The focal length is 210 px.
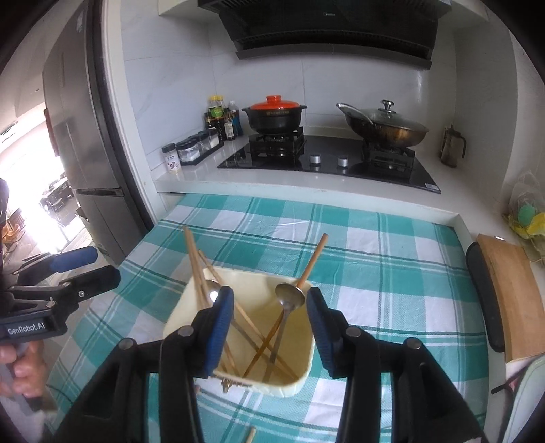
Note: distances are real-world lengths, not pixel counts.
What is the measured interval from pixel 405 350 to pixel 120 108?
2.709 ft

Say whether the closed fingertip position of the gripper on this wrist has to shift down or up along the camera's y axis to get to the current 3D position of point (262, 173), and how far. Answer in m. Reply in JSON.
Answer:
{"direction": "up", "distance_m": 0.230}

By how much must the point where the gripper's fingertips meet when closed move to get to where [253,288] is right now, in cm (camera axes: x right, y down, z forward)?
(-2.1, 3.2, 13.6)

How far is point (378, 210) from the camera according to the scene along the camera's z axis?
1.639 ft

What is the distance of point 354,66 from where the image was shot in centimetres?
66.3

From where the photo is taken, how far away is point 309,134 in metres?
0.949

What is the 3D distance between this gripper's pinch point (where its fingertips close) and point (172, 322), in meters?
0.155

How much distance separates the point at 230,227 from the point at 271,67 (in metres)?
0.849

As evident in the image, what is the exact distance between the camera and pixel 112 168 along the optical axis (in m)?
0.663

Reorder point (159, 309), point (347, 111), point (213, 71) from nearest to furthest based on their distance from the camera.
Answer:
point (159, 309) < point (347, 111) < point (213, 71)

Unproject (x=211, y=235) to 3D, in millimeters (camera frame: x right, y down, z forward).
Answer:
(-144, 0, 511)

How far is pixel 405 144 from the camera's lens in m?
0.535

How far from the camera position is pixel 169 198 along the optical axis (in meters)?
0.761

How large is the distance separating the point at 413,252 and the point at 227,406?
477 mm

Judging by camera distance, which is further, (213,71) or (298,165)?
(213,71)

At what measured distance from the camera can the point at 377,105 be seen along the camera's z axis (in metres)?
0.750

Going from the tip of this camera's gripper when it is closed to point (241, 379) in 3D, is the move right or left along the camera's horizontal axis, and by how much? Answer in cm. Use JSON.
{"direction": "left", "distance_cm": 2.7}

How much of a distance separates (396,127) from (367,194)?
256 millimetres

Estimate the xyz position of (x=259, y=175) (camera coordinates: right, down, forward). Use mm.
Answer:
(-30, -182, 618)

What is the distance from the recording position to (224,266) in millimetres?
432

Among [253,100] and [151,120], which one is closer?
[151,120]

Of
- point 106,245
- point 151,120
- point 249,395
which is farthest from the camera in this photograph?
point 106,245

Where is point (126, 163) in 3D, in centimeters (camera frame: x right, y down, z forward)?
(-51.5, -26.3, 59.7)

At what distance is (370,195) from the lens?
0.490 m

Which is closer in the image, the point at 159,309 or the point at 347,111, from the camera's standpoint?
the point at 159,309

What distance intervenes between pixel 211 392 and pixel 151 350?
10.16 inches

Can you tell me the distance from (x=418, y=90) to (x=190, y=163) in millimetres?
1096
